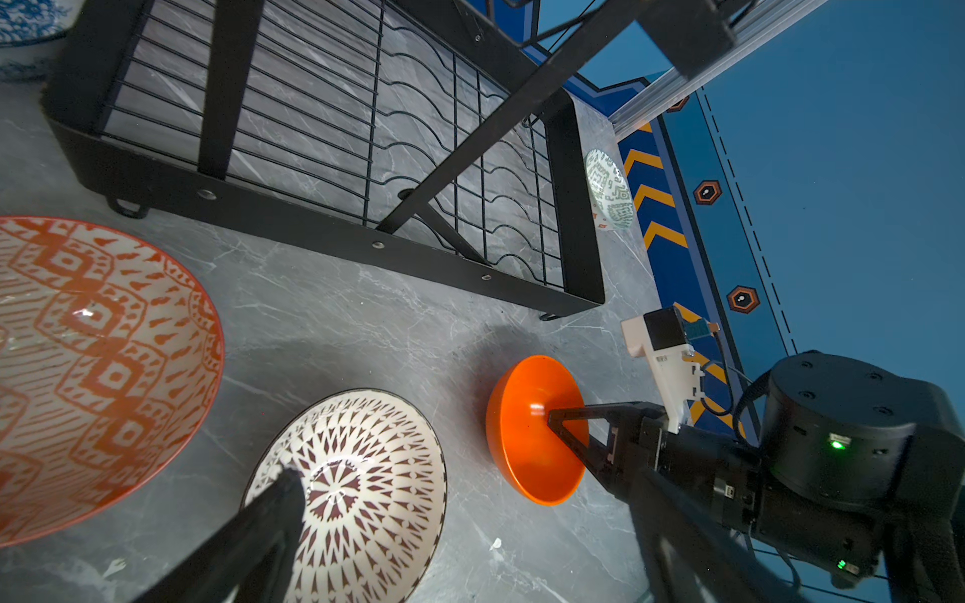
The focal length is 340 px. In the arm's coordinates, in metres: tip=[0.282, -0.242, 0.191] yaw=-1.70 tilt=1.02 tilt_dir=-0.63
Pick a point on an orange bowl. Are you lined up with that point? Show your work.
Orange bowl: pixel (538, 463)
Spot straight below the gripper: (301, 462)
Offset right in the picture ~ 0.198 m
Offset up in the picture ~ -0.008 m
Picture right, in the arm's axes = (cos(yaw), sin(yaw)) = (cos(-1.70), sin(-1.70)) = (-0.129, -0.992)
Picture up, in the arm's axes = (-sin(yaw), cos(yaw)) = (0.992, -0.129)
Move = offset right * picture right + offset up * picture up = 0.198 * (-0.129, -0.992) + (-0.008) * (0.992, -0.129) = (-0.033, -0.195) m
Target = tip + move = (0.282, -0.242) + (-0.033, -0.195) = (0.249, -0.437) m
Distance to move = sqrt((-0.033)**2 + (-0.195)**2) = 0.198 m
Lined up (within 0.02 m)? 0.198 >= 0.02, so no
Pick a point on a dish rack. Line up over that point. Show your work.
Dish rack: pixel (323, 126)
Spot straight below the gripper: (301, 462)
Offset right in the picture ~ -0.026 m (as if seen from straight overhead; perspective puts the point's pixel right of the landing spot)
Offset up in the picture ~ 0.247 m
Picture right, in the arm's axes = (cos(yaw), sin(yaw)) = (cos(-1.70), sin(-1.70)) = (-0.129, -0.992)
Picture up, in the arm's axes = (-sin(yaw), cos(yaw)) = (0.992, -0.129)
Move = offset right * picture right + offset up * picture up = -0.026 * (-0.129, -0.992) + 0.247 * (0.992, -0.129) = (0.248, -0.006) m
Target = tip + move = (0.282, -0.242) + (0.248, -0.006) = (0.530, -0.248) m
Distance to move = sqrt(0.248**2 + (-0.006)**2) = 0.248 m
Lined up before the move (within 0.02 m)? 0.248 >= 0.02, so no
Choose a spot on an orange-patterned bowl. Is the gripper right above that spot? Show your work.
Orange-patterned bowl: pixel (112, 340)
Spot straight below the gripper: (301, 462)
Offset right in the picture ~ -0.104 m
Offset up in the picture ~ 0.059 m
Picture right, in the arm's axes = (cos(yaw), sin(yaw)) = (cos(-1.70), sin(-1.70)) = (-0.129, -0.992)
Picture up, in the arm's axes = (-sin(yaw), cos(yaw)) = (0.992, -0.129)
Move = offset right * picture right + offset up * picture up = -0.104 * (-0.129, -0.992) + 0.059 * (0.992, -0.129) = (0.072, 0.096) m
Target = tip + move = (0.282, -0.242) + (0.072, 0.096) = (0.354, -0.146) m
Distance to move = sqrt(0.072**2 + 0.096**2) = 0.120 m
Lined up (within 0.02 m)? 0.120 >= 0.02, so no
